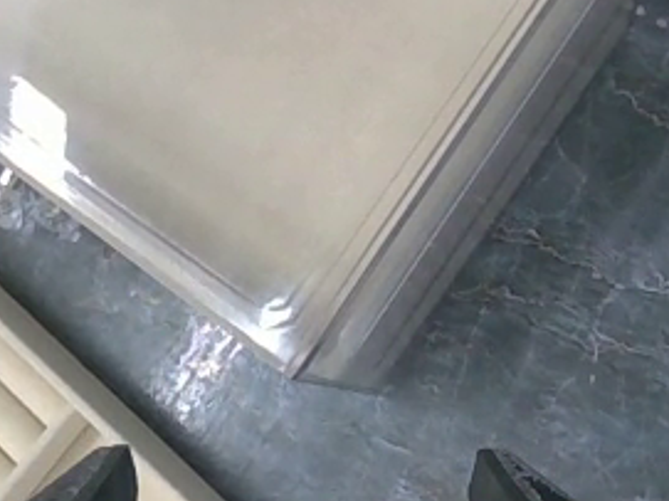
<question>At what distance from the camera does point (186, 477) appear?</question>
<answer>292 mm</answer>
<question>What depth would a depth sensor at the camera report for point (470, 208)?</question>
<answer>247 mm</answer>
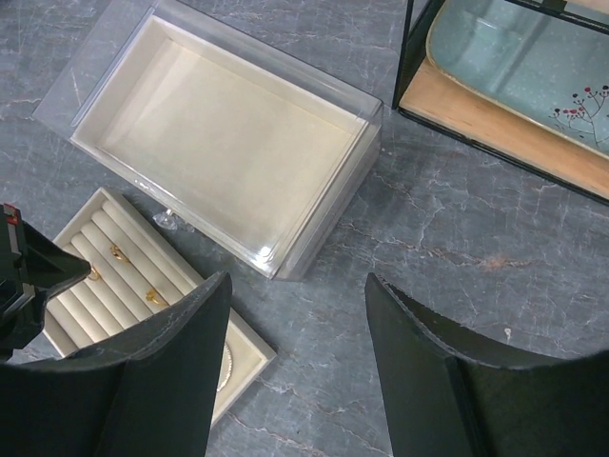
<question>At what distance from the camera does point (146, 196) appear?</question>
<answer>374 mm</answer>
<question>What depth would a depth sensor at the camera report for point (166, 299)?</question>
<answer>337 mm</answer>
